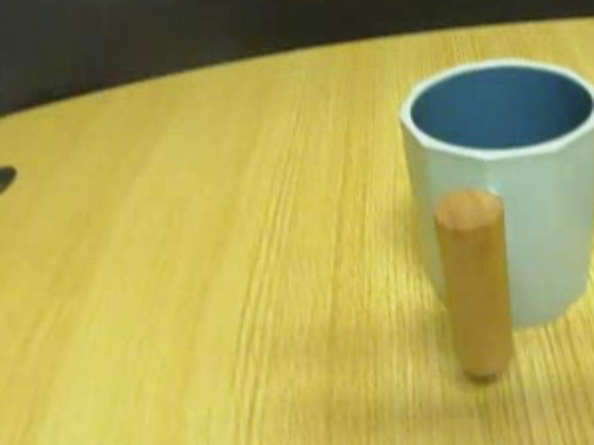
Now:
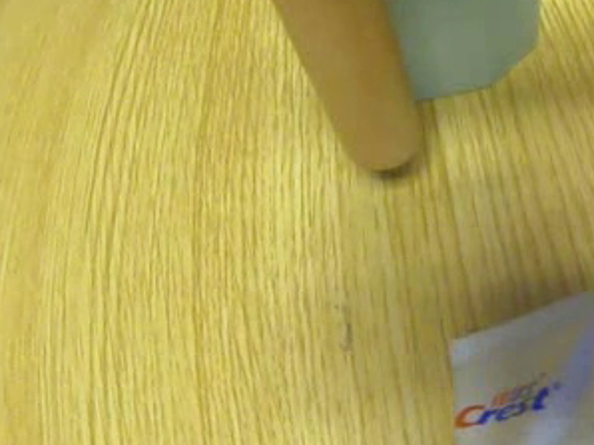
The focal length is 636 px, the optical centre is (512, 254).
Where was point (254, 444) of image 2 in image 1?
out of view
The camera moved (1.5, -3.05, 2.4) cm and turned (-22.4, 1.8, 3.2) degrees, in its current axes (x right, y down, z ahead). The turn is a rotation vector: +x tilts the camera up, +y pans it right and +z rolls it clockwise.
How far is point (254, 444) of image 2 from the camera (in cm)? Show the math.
Match in image 1: out of view, so can't triangulate
Estimated depth ≈ 17.0 cm
